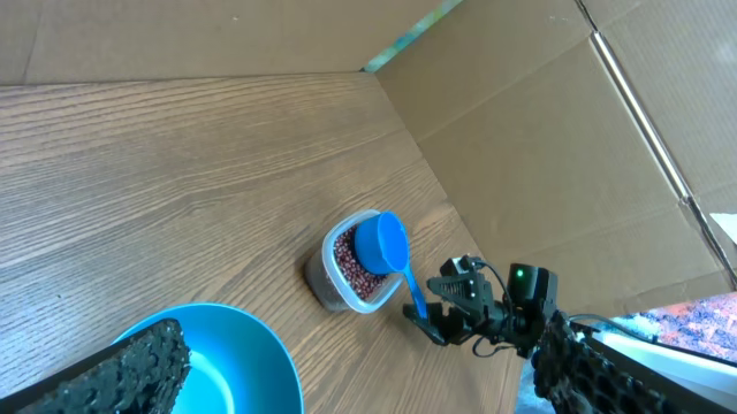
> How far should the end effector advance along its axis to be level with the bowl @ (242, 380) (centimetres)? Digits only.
16
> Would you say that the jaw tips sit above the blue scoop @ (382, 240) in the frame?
no
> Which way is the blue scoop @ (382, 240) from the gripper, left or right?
right
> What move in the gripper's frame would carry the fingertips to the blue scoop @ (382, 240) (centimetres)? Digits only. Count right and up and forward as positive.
2, -19, 37
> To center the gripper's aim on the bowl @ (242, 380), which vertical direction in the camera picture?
down
